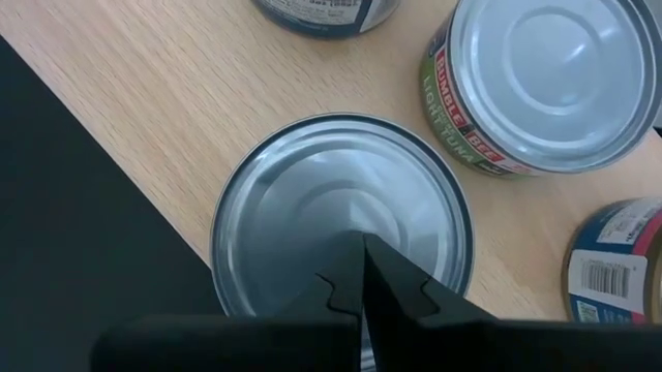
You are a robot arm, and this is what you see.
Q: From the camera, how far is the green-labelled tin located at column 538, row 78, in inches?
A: The green-labelled tin located at column 538, row 78 lies at roughly 4.3 inches from the camera.
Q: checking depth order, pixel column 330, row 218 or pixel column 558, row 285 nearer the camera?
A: For pixel column 330, row 218 versus pixel column 558, row 285, closer to the camera is pixel column 330, row 218.
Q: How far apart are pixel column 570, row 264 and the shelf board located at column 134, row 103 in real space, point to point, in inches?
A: The distance of pixel column 570, row 264 from the shelf board located at column 134, row 103 is about 7.4 inches.
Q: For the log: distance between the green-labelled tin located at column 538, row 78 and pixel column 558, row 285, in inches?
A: Between the green-labelled tin located at column 538, row 78 and pixel column 558, row 285, the distance is 3.5 inches.
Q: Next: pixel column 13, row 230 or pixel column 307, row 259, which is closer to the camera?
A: In the depth comparison of pixel column 13, row 230 and pixel column 307, row 259, the closer one is pixel column 307, row 259.
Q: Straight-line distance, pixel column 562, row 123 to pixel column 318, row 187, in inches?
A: Between pixel column 562, row 123 and pixel column 318, row 187, the distance is 3.3 inches.
